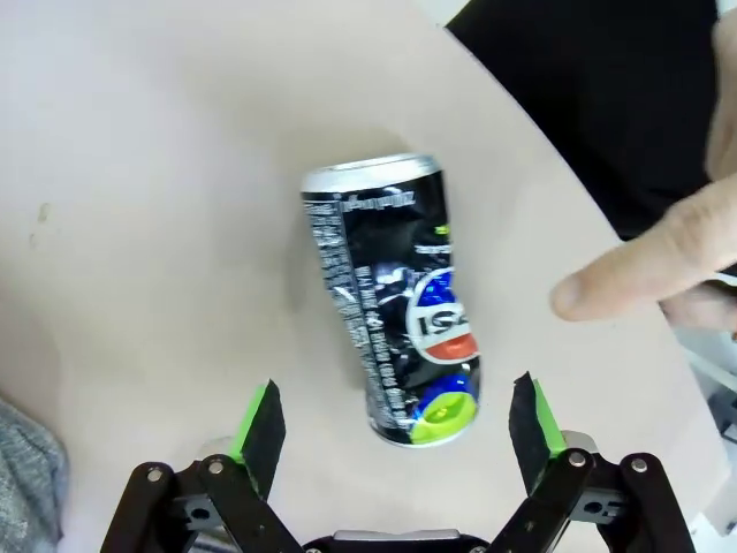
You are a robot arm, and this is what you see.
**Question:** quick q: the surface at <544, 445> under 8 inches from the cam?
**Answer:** Yep

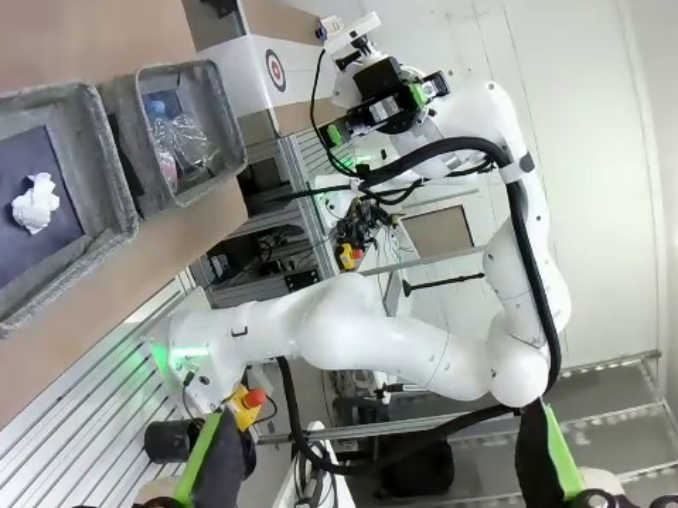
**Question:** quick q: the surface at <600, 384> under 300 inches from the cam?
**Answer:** Yep

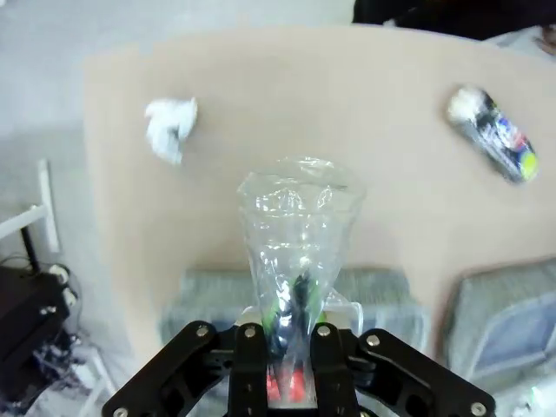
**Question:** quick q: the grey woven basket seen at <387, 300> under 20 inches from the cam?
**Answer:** Yep

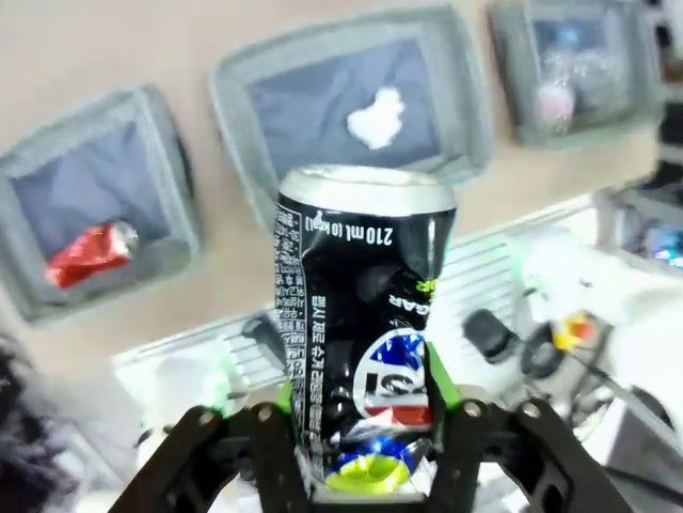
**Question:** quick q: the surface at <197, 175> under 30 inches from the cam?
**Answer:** Yep

